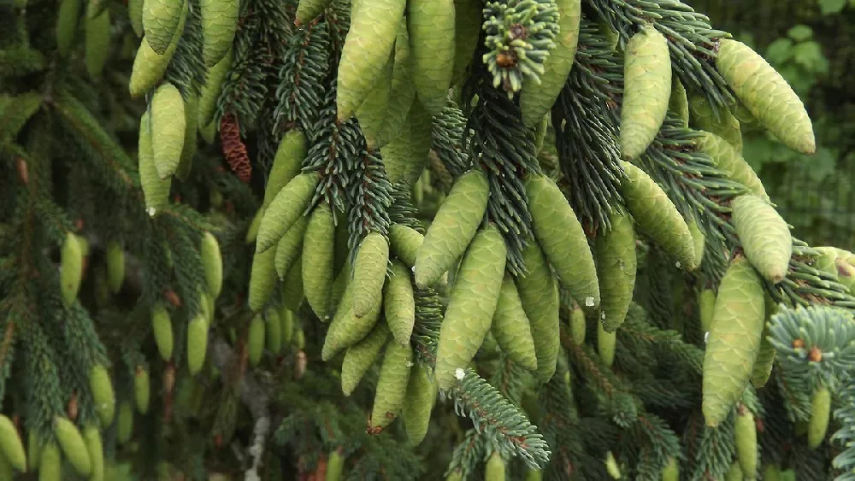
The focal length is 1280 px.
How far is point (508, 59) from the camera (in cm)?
46.8
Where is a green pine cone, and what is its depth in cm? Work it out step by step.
Location: (733, 340)
Edge pixels: (716, 425), (746, 260)
Size in pixels = √((746 - 716)² + (425 - 260)²) = 168 px
Real size ≈ 6.2 cm
Distance = focal length · real size / size in pixels = 1280 · 6.2 / 168 = 47.2 cm
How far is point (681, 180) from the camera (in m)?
0.532
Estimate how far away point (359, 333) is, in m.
0.609
